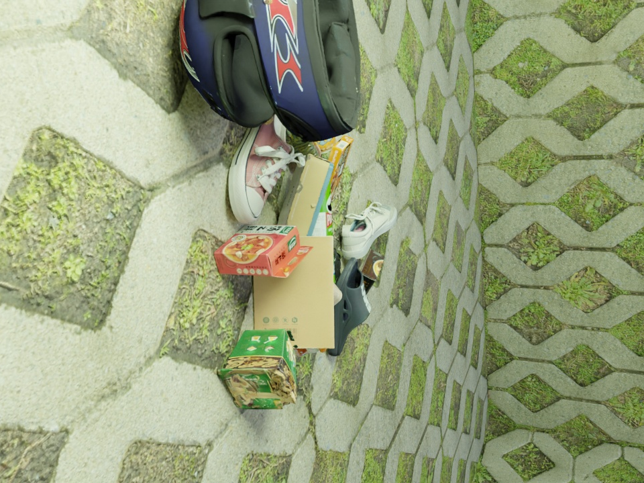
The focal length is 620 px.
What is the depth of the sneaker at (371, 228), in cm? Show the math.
Edges: (392, 206), (344, 258)
Actual size parallel to the image plane ≈ 17.6 cm
Apparent size = √((392 − 344)² + (258 − 206)²) = 71 px
Depth = focal length × actual size / apparent size = 620 × 17.6 / 71 = 153.7 cm
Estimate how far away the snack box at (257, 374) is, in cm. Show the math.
Edges: (257, 330), (257, 409)
Actual size parallel to the image plane ≈ 13.8 cm
Apparent size = 409 − 330 = 79 px
Depth = focal length × actual size / apparent size = 620 × 13.8 / 79 = 108.3 cm
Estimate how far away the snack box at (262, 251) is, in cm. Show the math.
Edges: (215, 251), (310, 251)
Actual size parallel to the image plane ≈ 15.9 cm
Apparent size = 310 − 215 = 95 px
Depth = focal length × actual size / apparent size = 620 × 15.9 / 95 = 103.8 cm
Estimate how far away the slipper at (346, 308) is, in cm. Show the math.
Edges: (351, 258), (339, 355)
Actual size parallel to the image plane ≈ 21.9 cm
Apparent size = √((351 − 339)² + (355 − 258)²) = 98 px
Depth = focal length × actual size / apparent size = 620 × 21.9 / 98 = 138.6 cm
